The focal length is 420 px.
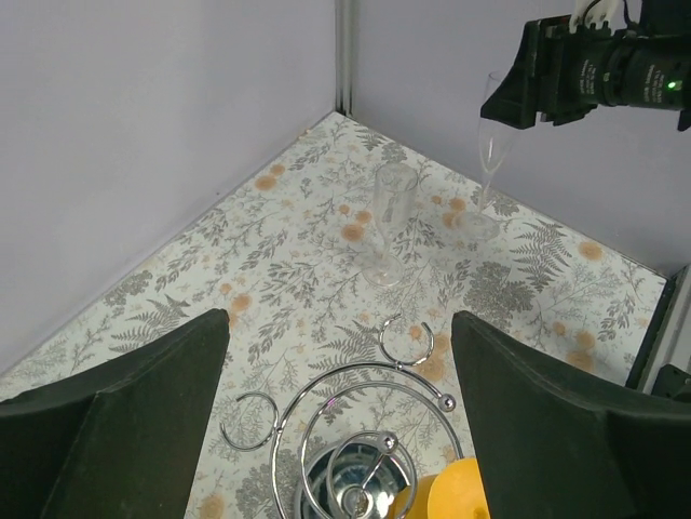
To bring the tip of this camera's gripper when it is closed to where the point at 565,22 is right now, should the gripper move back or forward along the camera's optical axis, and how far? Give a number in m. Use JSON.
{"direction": "forward", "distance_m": 0.239}

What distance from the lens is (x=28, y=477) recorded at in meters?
0.058

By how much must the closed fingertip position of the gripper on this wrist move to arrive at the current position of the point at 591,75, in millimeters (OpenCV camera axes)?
(227, -193, 232)

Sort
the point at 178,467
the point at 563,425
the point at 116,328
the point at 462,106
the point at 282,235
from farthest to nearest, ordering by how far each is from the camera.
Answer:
the point at 462,106
the point at 282,235
the point at 116,328
the point at 178,467
the point at 563,425

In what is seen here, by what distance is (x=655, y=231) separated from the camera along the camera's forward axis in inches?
27.80

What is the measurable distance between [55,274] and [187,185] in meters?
0.235

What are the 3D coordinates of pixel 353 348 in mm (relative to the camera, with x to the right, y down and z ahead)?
(8, 122, 617)

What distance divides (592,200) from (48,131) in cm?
82.5

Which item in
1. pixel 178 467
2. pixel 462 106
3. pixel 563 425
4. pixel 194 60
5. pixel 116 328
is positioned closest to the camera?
pixel 563 425

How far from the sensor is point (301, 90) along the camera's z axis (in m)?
0.816

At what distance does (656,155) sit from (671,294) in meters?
0.231

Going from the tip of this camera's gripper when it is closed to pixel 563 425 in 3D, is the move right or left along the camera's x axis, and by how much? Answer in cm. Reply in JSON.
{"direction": "right", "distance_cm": 4.2}

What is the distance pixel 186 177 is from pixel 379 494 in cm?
55.1

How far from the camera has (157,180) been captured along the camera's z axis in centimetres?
64.3

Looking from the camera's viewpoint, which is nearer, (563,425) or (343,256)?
(563,425)

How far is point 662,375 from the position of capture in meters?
0.589

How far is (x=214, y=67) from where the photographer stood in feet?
2.042

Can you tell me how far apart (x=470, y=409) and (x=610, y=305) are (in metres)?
0.654

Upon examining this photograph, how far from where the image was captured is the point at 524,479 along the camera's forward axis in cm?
9.0

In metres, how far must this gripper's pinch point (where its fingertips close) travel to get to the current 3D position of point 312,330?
0.492

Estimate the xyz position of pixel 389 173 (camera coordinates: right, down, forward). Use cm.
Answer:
(5.2, -11.5, 52.9)

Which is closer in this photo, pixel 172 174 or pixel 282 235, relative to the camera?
pixel 172 174

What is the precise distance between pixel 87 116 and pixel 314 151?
0.426m

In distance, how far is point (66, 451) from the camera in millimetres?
63

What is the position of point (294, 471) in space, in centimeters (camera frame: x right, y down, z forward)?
(-6.8, 25.9, 52.4)

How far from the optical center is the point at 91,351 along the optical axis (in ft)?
1.995
